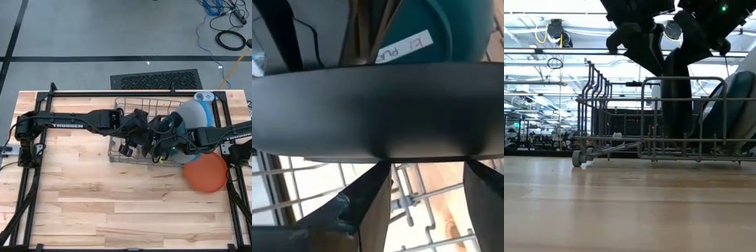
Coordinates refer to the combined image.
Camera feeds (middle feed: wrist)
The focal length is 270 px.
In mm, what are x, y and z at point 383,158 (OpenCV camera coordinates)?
(2, 12, 96)

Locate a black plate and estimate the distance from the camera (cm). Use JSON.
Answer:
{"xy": [405, 110], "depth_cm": 7.6}

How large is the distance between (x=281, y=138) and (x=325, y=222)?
4.2cm

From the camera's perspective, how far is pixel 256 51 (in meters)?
0.090

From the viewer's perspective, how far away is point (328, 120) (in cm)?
8.1

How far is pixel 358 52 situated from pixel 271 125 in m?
0.036

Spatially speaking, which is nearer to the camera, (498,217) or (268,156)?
(498,217)

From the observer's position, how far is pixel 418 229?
29.7cm

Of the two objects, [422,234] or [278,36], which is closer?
[278,36]

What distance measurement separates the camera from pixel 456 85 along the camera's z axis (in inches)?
2.81

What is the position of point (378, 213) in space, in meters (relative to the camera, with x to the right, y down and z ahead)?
(0.000, 0.024, 0.073)

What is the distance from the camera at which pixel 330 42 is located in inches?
2.91

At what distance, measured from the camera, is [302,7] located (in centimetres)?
7.1

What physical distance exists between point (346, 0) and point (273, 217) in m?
0.418

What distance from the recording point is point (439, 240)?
0.928 ft

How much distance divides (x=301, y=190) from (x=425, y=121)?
36.0cm

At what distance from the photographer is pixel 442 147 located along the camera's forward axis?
0.276 feet

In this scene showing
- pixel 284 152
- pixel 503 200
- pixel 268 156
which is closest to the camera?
pixel 503 200
